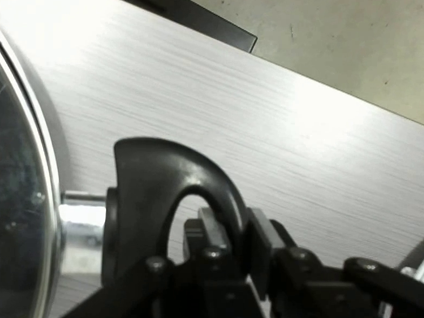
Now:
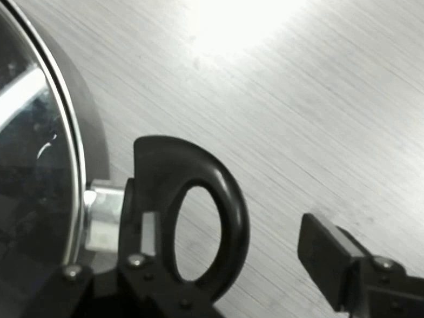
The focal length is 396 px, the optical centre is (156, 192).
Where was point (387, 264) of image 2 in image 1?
on the gripper
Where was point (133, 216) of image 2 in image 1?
moved
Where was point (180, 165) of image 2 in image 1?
moved
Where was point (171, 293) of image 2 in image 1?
on the gripper
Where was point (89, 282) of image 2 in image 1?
on the gripper
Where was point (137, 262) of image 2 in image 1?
on the gripper
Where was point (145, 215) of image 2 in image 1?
moved
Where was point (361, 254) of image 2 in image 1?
on the gripper
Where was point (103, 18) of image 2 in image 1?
out of view
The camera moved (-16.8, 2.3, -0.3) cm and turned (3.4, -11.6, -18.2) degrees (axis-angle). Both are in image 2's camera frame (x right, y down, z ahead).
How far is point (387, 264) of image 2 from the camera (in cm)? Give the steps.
Same point in image 1: it moves with the camera, so can't triangulate
Estimated depth ≈ 12.2 cm
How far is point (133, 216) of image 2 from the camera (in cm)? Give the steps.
Same point in image 1: it moved, so can't triangulate
Estimated depth ≈ 16.5 cm
